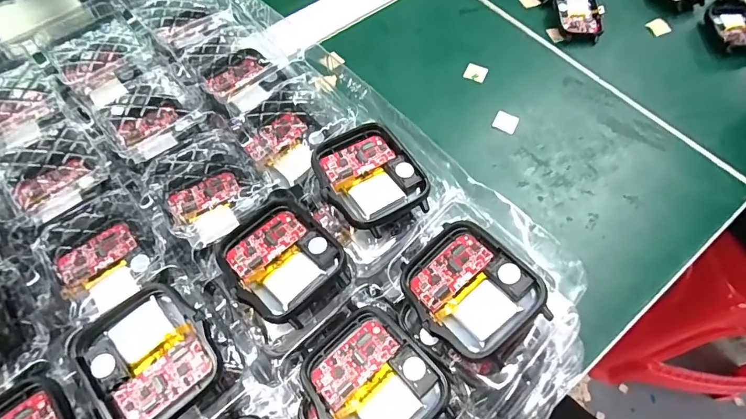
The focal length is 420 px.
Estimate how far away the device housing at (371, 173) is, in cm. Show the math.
Edges: (327, 140), (395, 235)
True size ≈ 4.7 cm
Size in the image = √((395 − 327)² + (235 − 140)²) = 117 px
Distance from the camera = focal length × true size / size in the image = 420 × 4.7 / 117 = 16.9 cm
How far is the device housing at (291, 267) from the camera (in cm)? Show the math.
Edges: (221, 240), (303, 326)
True size ≈ 4.5 cm
Size in the image = √((303 − 221)² + (326 − 240)²) = 119 px
Distance from the camera = focal length × true size / size in the image = 420 × 4.5 / 119 = 15.9 cm
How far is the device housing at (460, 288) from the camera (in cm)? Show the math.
Edges: (426, 245), (515, 333)
True size ≈ 4.4 cm
Size in the image = √((515 − 426)² + (333 − 245)²) = 125 px
Distance from the camera = focal length × true size / size in the image = 420 × 4.4 / 125 = 14.8 cm
